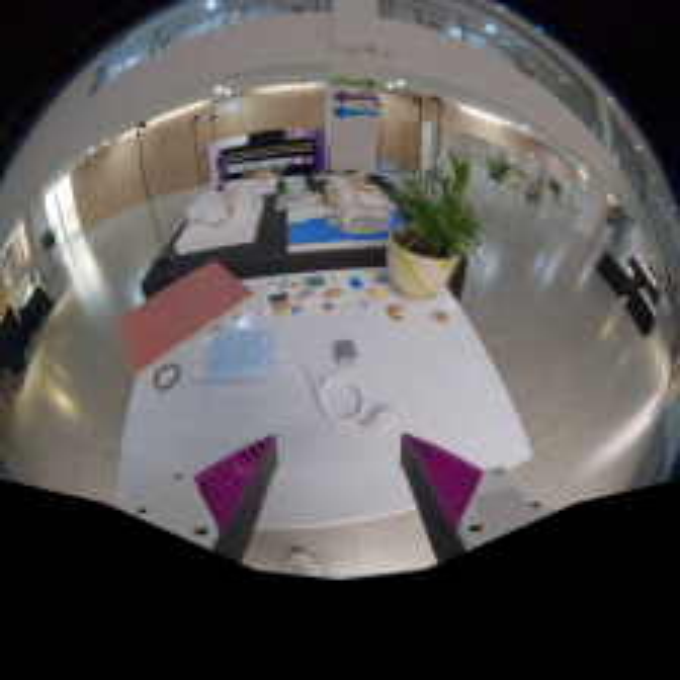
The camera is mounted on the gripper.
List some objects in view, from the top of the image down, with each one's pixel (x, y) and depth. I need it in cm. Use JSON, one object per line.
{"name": "potted green plant", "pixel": [499, 168], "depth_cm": 357.8}
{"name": "potted green plant", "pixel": [441, 229], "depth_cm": 50.9}
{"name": "red book", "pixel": [210, 292], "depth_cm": 66.4}
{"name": "sticker sheet", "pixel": [280, 295], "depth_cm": 67.0}
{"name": "small brown sticker", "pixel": [396, 314], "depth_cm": 63.9}
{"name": "small brown sticker", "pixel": [441, 317], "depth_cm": 63.8}
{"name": "light blue power strip", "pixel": [244, 356], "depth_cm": 49.3}

